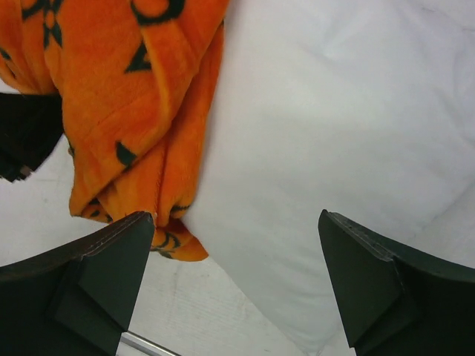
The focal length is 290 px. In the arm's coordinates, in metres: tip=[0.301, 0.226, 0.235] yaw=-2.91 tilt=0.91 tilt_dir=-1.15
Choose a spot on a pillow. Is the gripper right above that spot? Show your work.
Pillow: at (334, 133)
Going straight down, the gripper lands at: (257, 202)
Offset right in the image ≈ 0.057 m
Offset up in the image ≈ 0.051 m
Image right, in the arm's axes = (cos(yaw), sin(yaw)) = (cos(-2.91), sin(-2.91)) = (-0.973, -0.230)
Image up, in the arm's axes = (-sin(yaw), cos(yaw)) = (0.230, -0.973)
Move = offset right * image right + offset up * image up = 0.057 * (-0.973, -0.230) + 0.051 * (0.230, -0.973) = (-0.044, -0.063) m
Target = tip + move = (0.301, 0.226) + (-0.044, -0.063) = (0.257, 0.163) m
Distance to move = sqrt((-0.044)^2 + (-0.063)^2) = 0.077 m
Lined up (within 0.02 m)? 0.077 >= 0.02, so no
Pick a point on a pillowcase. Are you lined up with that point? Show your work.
Pillowcase: at (319, 133)
Going straight down, the gripper lands at: (257, 202)
Offset right in the image ≈ 0.047 m
Offset up in the image ≈ 0.052 m
Image right, in the arm's axes = (cos(yaw), sin(yaw)) = (cos(-2.91), sin(-2.91)) = (-0.973, -0.230)
Image up, in the arm's axes = (-sin(yaw), cos(yaw)) = (0.230, -0.973)
Move = offset right * image right + offset up * image up = 0.047 * (-0.973, -0.230) + 0.052 * (0.230, -0.973) = (-0.034, -0.061) m
Target = tip + move = (0.301, 0.226) + (-0.034, -0.061) = (0.267, 0.165) m
Distance to move = sqrt((-0.034)^2 + (-0.061)^2) = 0.070 m
Lined up (within 0.02 m)? 0.070 >= 0.02, so no
